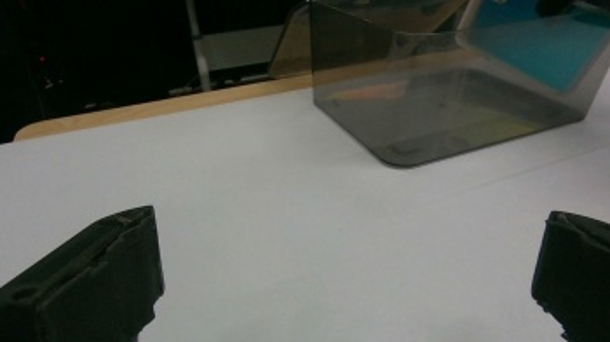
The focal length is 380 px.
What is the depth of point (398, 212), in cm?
25.6
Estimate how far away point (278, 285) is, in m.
0.209
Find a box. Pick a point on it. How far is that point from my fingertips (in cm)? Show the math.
Where the fingertips would meet: pixel (344, 235), depth ≈ 11.4 cm
Box: pixel (455, 96), depth ≈ 27.3 cm
Ahead = object depth − fingertip depth = 27.3 − 11.4 = 15.9 cm
Right of the fingertips ≈ 9.5 cm
Down from the fingertips ≈ -8.9 cm
Straight-line distance = √(ahead² + right² + down²) = √(15.9² + 9.5² + (-8.9)²) = 20.5 cm
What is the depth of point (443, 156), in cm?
30.4
